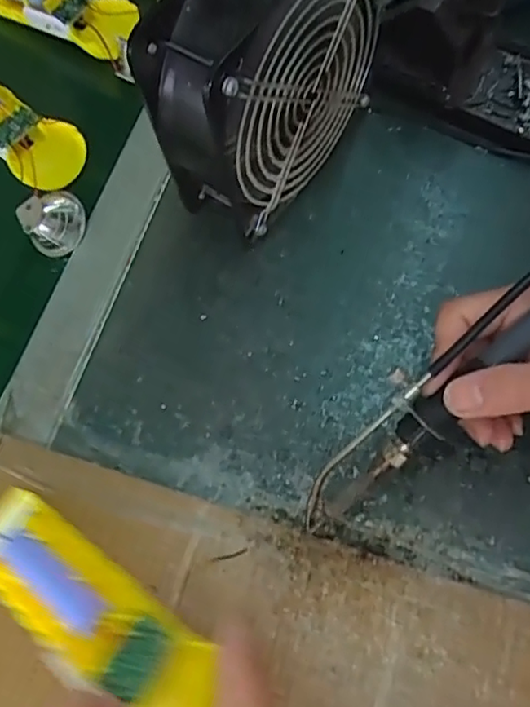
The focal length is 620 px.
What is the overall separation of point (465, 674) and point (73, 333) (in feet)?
0.898

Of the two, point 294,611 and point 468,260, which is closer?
point 294,611

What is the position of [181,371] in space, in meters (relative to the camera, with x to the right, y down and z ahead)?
(-0.049, 0.010, 0.369)

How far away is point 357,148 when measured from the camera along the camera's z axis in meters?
0.401

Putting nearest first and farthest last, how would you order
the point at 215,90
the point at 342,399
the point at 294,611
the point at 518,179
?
the point at 215,90, the point at 294,611, the point at 342,399, the point at 518,179

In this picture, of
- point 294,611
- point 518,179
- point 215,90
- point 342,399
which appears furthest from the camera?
point 518,179

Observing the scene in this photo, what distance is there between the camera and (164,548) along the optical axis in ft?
1.083

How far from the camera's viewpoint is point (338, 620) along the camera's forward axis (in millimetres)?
313

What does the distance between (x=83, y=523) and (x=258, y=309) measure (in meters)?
0.154

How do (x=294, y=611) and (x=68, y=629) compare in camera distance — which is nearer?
(x=68, y=629)

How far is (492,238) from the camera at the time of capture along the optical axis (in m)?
0.380

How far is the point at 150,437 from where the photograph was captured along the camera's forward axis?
1.171 feet

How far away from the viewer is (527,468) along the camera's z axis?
33.2cm

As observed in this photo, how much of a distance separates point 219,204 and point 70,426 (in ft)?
0.525

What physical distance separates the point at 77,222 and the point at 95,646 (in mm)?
240

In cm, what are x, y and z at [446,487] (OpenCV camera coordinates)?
(9.7, 7.1, 33.7)

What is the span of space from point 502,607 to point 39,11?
1.503 feet

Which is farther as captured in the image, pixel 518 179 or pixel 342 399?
pixel 518 179

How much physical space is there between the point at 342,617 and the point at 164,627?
0.291ft

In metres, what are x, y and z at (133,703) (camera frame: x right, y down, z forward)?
(-0.054, 0.143, 0.266)

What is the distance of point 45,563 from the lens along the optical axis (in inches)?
11.70

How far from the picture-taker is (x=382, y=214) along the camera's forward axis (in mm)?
398

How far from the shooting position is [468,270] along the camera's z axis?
0.376 metres
